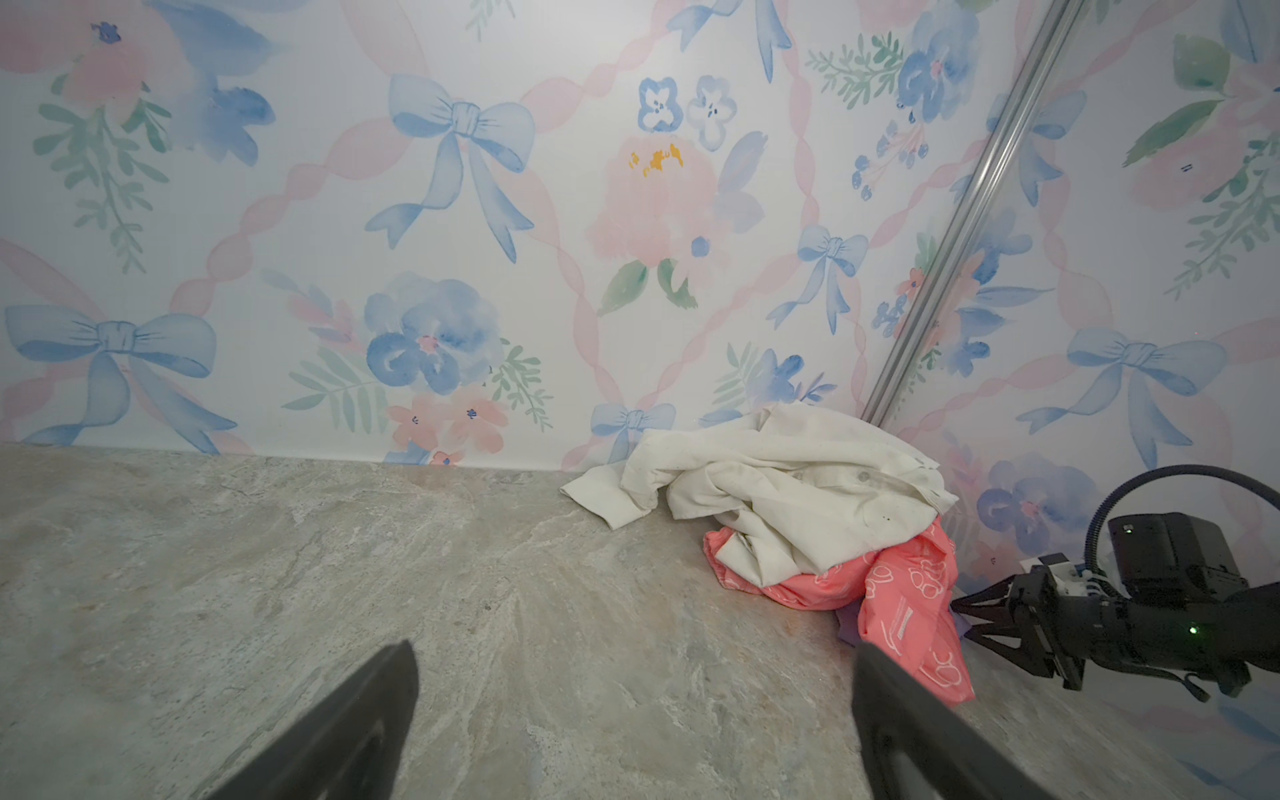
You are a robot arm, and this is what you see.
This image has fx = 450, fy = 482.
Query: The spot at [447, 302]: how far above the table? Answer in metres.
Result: Approximately 0.186 m.
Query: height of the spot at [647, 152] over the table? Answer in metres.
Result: Approximately 0.405 m.
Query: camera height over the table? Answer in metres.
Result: Approximately 0.312 m.
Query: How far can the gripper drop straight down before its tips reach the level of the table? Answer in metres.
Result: Approximately 0.235 m.
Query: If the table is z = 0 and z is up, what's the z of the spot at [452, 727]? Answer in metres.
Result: Approximately 0.000 m.
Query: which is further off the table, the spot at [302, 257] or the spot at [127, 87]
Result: The spot at [127, 87].
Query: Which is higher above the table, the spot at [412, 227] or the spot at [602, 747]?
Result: The spot at [412, 227].
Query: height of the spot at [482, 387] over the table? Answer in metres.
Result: Approximately 0.091 m.
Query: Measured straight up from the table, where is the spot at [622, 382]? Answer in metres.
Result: Approximately 0.123 m.
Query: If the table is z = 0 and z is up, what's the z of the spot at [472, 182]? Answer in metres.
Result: Approximately 0.315 m.
